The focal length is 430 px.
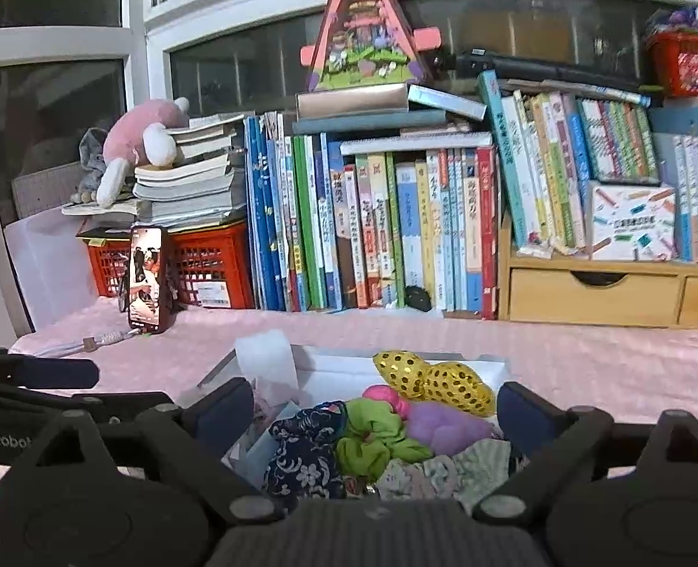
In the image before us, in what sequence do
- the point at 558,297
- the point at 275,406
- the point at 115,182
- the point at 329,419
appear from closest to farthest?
the point at 329,419
the point at 275,406
the point at 558,297
the point at 115,182

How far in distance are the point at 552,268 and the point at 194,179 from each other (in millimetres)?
508

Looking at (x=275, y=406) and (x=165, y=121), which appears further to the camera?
(x=165, y=121)

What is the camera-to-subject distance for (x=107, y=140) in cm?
63.2

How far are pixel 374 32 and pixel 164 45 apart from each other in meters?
0.53

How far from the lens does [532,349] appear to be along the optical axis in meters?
0.47

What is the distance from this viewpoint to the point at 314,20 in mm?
728

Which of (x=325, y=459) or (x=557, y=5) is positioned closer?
(x=325, y=459)

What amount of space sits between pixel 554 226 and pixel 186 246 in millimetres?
545

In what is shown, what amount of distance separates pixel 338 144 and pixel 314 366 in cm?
29.7

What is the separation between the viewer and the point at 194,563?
0.151 feet

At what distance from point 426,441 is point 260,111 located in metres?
0.81

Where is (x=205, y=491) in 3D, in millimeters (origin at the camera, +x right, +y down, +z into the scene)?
(-24, 34, 63)

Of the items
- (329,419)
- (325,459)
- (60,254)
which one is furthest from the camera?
(60,254)

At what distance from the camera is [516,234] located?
537 millimetres

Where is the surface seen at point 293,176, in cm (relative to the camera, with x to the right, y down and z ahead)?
(-7.9, -14.9, 58.8)

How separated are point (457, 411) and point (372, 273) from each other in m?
0.33

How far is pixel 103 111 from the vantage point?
0.76 m

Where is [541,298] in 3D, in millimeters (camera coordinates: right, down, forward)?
(241, 19, 503)

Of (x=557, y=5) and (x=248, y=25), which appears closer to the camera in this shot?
(x=557, y=5)

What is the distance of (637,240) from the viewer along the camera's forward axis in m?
0.45

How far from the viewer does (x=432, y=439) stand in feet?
0.97

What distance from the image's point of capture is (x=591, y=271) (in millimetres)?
481
